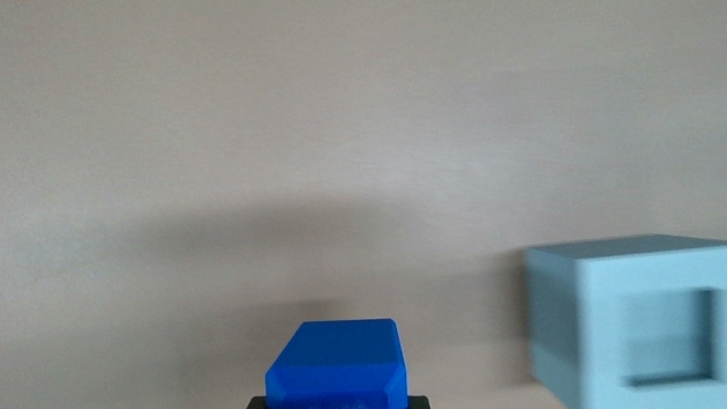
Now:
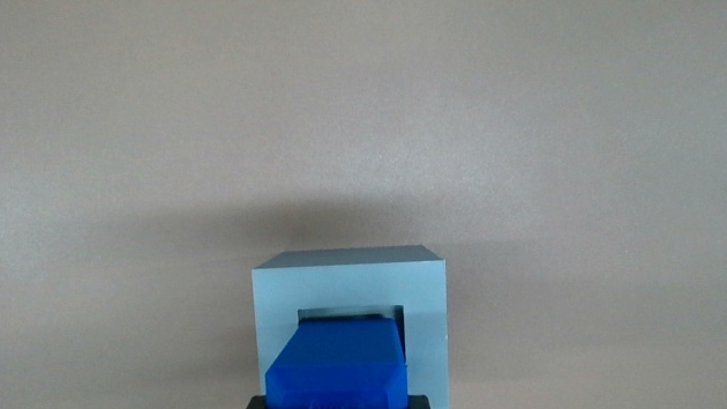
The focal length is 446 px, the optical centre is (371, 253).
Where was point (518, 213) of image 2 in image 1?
out of view
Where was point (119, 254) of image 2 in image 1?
[370, 256]
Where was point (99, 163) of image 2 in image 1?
[351, 170]
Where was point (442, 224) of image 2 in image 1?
[673, 214]
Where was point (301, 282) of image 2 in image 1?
[622, 271]
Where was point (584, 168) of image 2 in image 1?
out of view
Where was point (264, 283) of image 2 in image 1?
[588, 274]
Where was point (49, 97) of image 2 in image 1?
[304, 110]
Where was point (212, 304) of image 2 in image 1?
[459, 300]
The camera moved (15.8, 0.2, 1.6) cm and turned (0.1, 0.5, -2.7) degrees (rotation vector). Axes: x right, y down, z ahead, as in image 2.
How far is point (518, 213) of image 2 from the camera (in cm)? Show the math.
Match in image 1: out of view, so can't triangulate
Estimated depth: about 28.4 cm
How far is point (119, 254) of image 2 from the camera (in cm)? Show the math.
Match in image 1: (370, 256)
Lens distortion: small
Corrected for the turn = (370, 256) rotated by (-0.1, -0.5, 2.7) degrees = (366, 257)
Shift in x = 366 - 119 = 247 px
Pixels from centre = 366 - 371 = -5 px
Depth = (focal length * move right - pixels from centre * move ahead) / shift = (446 * 15.8 - (-5) * 1.6) / 247 = (7046.8 - (-8)) / 247 = 7054.8 / 247 = 28.6 cm
